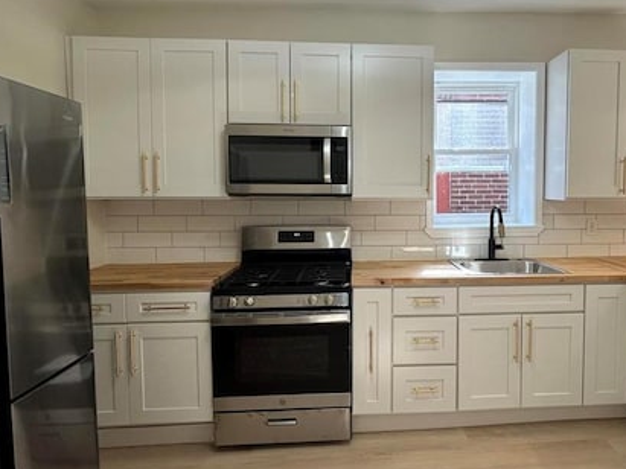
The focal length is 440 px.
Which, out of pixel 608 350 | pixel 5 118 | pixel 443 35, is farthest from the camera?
pixel 443 35

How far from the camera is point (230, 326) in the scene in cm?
242

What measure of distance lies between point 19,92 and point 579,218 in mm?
3032

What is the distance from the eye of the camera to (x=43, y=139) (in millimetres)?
1465

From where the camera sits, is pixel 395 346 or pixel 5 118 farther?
pixel 395 346

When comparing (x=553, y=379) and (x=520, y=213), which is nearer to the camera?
(x=553, y=379)

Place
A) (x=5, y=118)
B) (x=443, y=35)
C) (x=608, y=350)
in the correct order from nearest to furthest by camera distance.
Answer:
(x=5, y=118) → (x=608, y=350) → (x=443, y=35)

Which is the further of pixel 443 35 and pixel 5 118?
pixel 443 35

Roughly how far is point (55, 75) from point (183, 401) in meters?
1.90

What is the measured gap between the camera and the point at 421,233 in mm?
2897

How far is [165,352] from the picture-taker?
251 centimetres

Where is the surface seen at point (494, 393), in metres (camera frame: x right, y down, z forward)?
(1.04, 0.90, 2.42)

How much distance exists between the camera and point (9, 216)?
134cm

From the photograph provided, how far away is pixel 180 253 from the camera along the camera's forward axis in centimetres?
305

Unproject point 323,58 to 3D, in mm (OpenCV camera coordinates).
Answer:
(75, -1036, 2544)

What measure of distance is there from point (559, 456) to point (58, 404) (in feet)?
7.35

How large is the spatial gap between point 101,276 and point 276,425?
4.15 ft

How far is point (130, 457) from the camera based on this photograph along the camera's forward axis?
2.54m

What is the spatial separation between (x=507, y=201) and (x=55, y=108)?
104 inches

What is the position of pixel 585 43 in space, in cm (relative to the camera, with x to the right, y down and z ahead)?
(185, -130, 267)

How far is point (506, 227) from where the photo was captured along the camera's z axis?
2.85m

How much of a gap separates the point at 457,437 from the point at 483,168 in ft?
5.71

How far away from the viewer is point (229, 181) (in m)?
2.64
